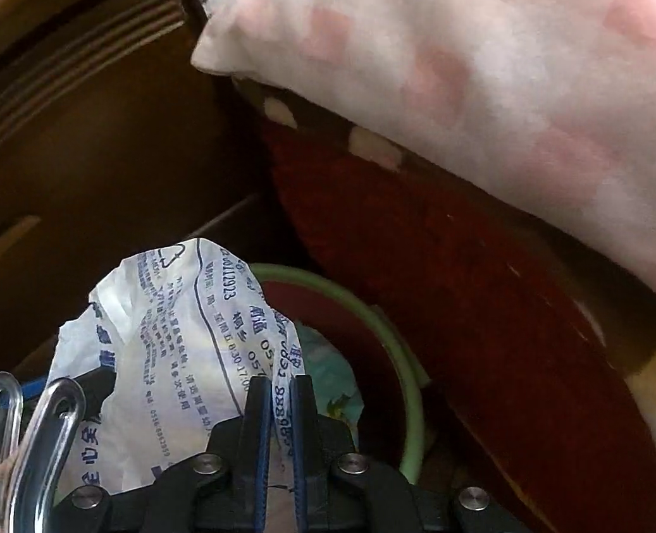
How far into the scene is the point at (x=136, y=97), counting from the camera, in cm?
19.0 centimeters
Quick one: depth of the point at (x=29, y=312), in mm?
221 millimeters
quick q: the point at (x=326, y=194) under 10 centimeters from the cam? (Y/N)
N
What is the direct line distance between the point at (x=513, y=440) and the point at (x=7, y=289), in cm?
35.1 centimeters
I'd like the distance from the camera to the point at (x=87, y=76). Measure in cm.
16.1 centimeters
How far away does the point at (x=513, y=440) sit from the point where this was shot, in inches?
8.2 inches
